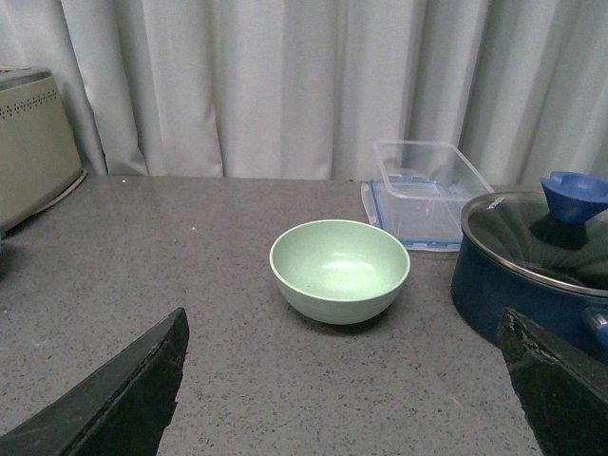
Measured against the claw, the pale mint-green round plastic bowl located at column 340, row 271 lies right.
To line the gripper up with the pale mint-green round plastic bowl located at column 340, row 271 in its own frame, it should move 3 cm right and 19 cm down.
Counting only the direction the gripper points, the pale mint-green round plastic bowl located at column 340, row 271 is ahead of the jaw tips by 28 cm.
